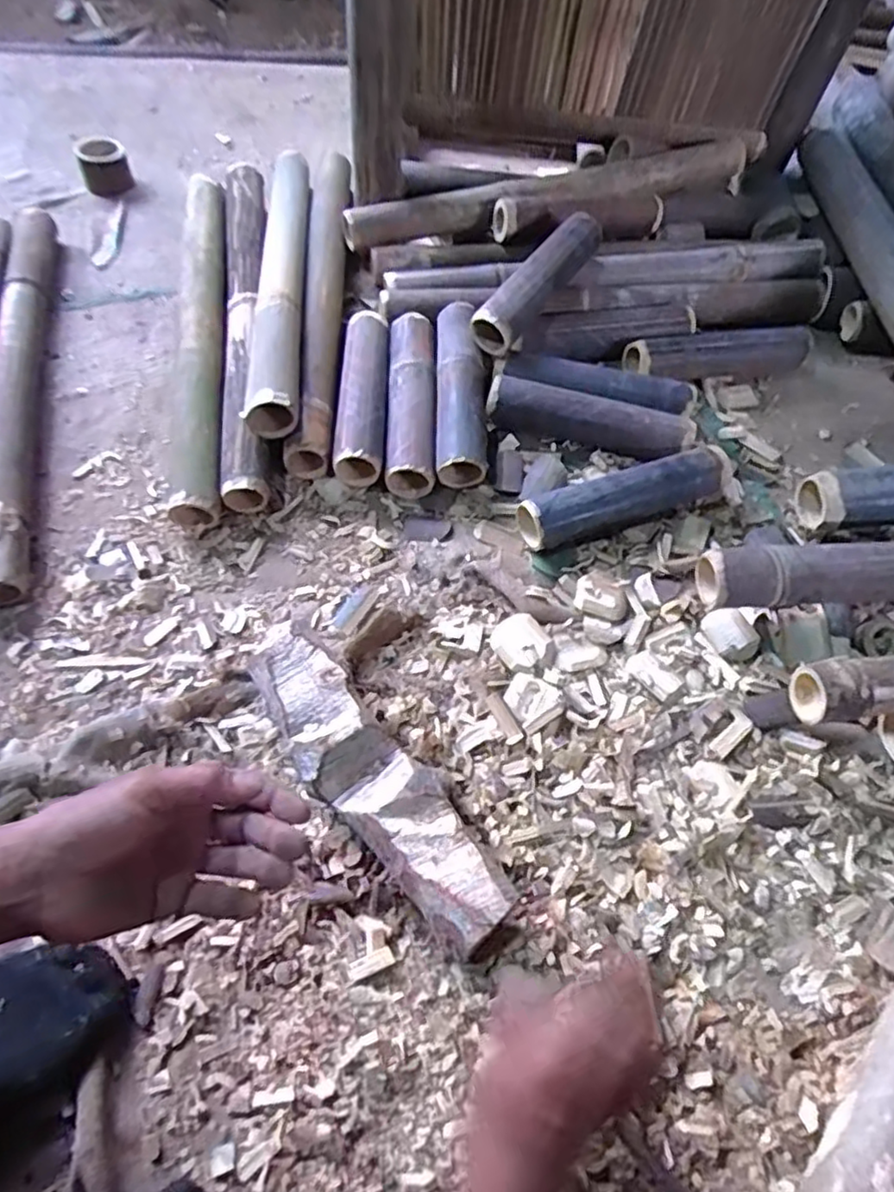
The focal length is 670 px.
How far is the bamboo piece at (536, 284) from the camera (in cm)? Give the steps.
Opposite edges: (591, 217), (479, 347)
True span ≈ 22.8 cm
Span in pixels = √((591 - 479)² + (347 - 217)²) = 172 px
Distance from the camera = focal length · true span / span in pixels = 670 · 22.8 / 172 = 88.8 cm
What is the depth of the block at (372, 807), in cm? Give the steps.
Opposite edges: (258, 650), (499, 927)
True span ≈ 33.1 cm
Span in pixels = √((499 - 258)² + (927 - 650)²) = 367 px
Distance from the camera = focal length · true span / span in pixels = 670 · 33.1 / 367 = 60.4 cm
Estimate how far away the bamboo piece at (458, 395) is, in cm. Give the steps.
Opposite edges: (462, 303), (461, 489)
True span ≈ 23.7 cm
Span in pixels = √((462 - 461)² + (489 - 303)²) = 186 px
Distance from the camera = focal length · true span / span in pixels = 670 · 23.7 / 186 = 85.4 cm
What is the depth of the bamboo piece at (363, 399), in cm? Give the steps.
Opposite edges: (365, 311), (356, 488)
True span ≈ 22.6 cm
Span in pixels = √((365 - 356)² + (488 - 311)²) = 177 px
Distance from the camera = focal length · true span / span in pixels = 670 · 22.6 / 177 = 85.5 cm
